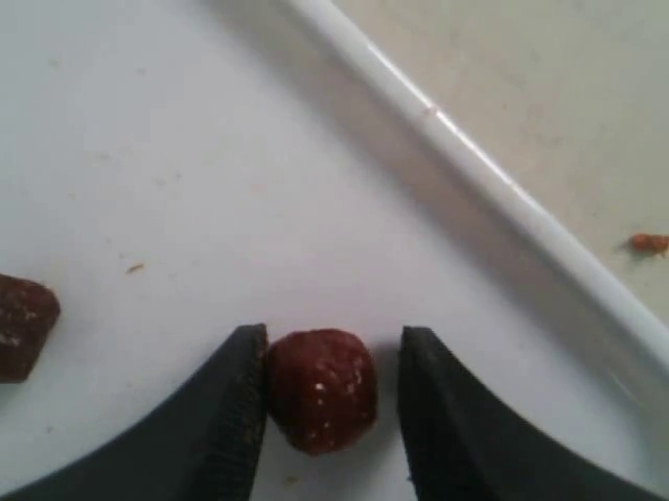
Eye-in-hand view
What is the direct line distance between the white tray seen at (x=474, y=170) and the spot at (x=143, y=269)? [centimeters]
8 centimeters

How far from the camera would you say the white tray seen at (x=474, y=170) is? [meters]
0.12 meters

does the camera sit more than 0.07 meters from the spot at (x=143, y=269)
Yes

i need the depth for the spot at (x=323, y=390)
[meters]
0.11 meters

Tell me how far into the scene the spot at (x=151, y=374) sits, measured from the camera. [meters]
0.13 meters

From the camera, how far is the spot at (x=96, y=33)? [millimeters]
124 millimeters

